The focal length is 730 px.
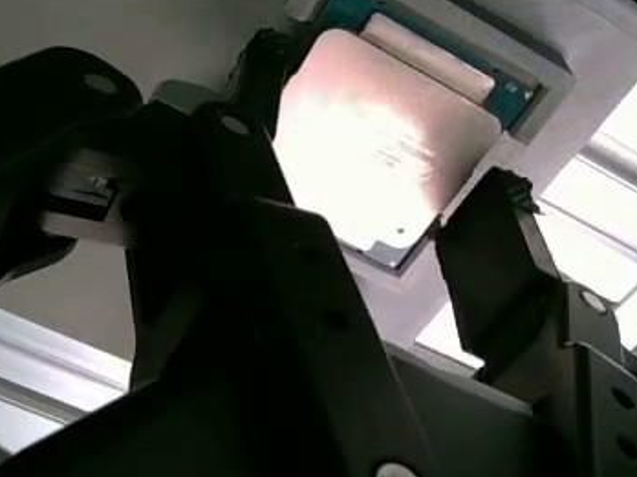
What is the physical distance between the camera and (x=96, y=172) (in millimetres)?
101

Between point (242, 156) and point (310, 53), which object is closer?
point (242, 156)

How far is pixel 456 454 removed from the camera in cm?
7.8

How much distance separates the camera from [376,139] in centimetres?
14.5

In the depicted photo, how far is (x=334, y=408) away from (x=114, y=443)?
20 mm

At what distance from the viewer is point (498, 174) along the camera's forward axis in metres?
0.144

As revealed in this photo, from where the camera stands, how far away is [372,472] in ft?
0.209

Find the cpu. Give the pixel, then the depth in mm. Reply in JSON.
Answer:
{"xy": [383, 141], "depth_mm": 145}

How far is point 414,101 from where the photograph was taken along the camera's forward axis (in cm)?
14.0

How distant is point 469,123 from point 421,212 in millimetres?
23

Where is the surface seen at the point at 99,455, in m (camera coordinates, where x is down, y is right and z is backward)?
(0.019, -0.019, -0.063)

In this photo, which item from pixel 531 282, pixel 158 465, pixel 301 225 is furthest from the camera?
pixel 531 282

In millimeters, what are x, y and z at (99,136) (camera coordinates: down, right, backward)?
(-14, -30, -100)

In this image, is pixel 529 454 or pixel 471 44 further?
pixel 471 44

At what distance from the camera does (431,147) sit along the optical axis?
0.478 feet

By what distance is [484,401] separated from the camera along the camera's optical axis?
8.8 centimetres

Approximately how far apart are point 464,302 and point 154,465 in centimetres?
8.5
